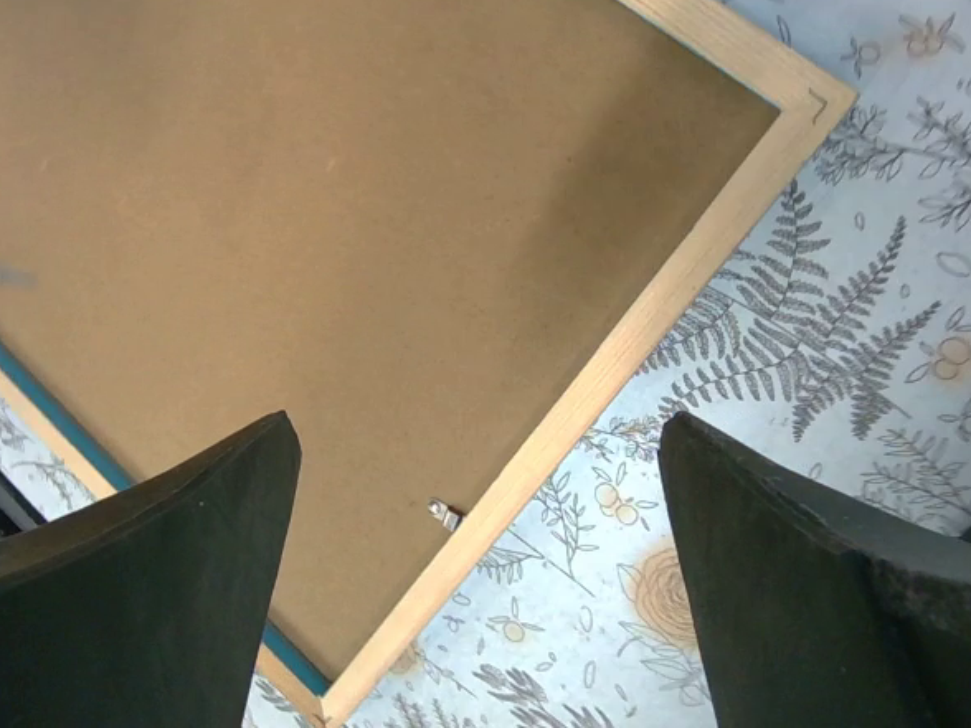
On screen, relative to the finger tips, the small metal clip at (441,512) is lower.
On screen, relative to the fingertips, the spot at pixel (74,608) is lower.
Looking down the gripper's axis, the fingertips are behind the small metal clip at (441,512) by 50 mm.
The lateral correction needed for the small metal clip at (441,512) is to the left.
